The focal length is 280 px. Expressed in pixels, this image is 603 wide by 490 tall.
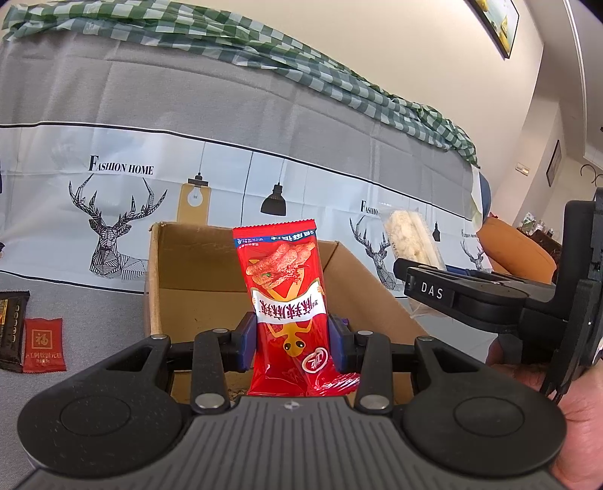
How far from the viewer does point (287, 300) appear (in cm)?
14.5

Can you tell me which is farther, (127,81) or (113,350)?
(127,81)

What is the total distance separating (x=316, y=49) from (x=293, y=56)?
0.213 metres

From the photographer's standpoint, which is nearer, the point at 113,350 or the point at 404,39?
the point at 113,350

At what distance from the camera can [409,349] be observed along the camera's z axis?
0.091 meters

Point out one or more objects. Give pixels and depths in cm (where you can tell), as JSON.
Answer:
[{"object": "dark brown packet", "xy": [12, 331]}, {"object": "red snack packet", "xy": [288, 301], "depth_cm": 14.5}, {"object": "open cardboard box", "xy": [180, 271], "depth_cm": 35.0}, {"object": "grey cloth", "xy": [93, 301], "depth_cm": 30.8}, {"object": "small red sachet", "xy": [44, 345]}]

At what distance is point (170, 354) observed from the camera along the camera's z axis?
86mm

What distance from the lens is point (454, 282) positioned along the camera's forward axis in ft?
0.481

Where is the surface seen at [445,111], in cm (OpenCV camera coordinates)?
(65.6, -60.5, 96.9)

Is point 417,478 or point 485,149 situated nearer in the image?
point 417,478

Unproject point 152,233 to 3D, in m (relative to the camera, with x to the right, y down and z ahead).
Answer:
(-0.153, -0.020, 0.277)

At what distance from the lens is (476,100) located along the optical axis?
1.026 m

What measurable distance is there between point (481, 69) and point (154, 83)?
1.437 metres

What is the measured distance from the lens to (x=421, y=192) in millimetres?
835

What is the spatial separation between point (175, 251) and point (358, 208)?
1.610 ft

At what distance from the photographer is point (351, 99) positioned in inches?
23.80

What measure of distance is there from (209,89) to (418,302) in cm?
50.0

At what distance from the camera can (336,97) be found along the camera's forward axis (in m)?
0.584
